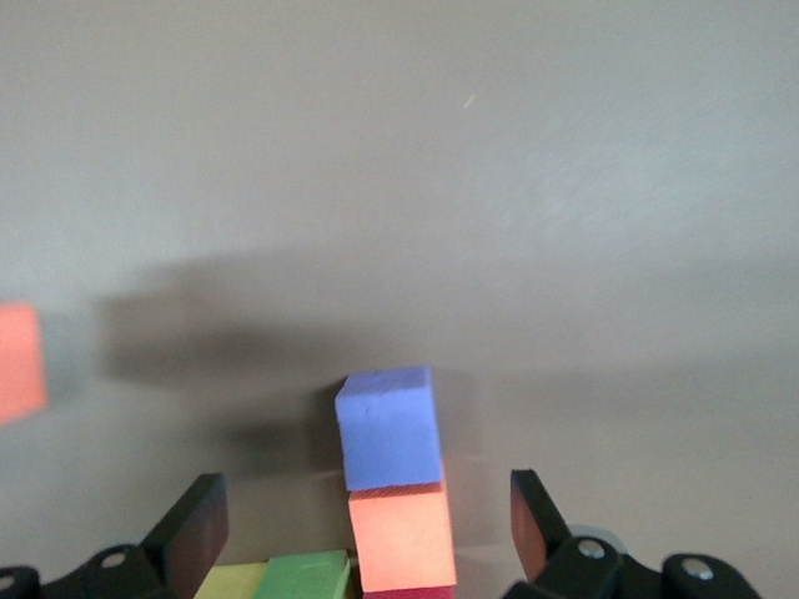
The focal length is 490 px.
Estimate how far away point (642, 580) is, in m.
0.100
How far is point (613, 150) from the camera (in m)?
0.328
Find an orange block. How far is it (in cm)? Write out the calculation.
Pixel: (400, 537)
Endpoints: (356, 542), (451, 533)
Span in the image = √((451 - 356)² + (542 - 533)²) = 95 px
Physical span ≈ 5.7 cm
Distance = focal length × physical span / span in the image = 490 × 5.7 / 95 = 29.4 cm
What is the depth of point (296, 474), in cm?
35.4
